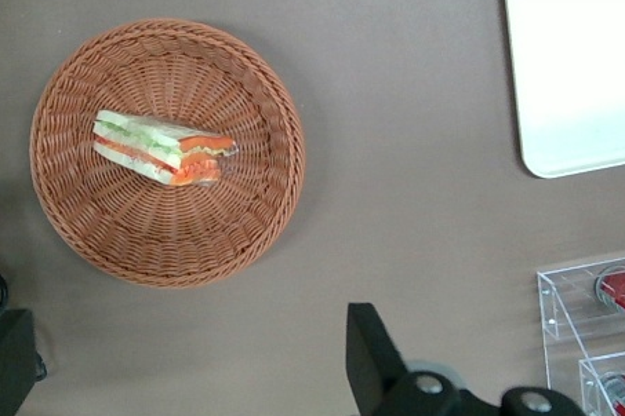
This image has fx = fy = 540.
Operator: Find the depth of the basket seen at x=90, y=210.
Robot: about 61.2cm
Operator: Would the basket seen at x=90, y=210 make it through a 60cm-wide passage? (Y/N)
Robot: Y
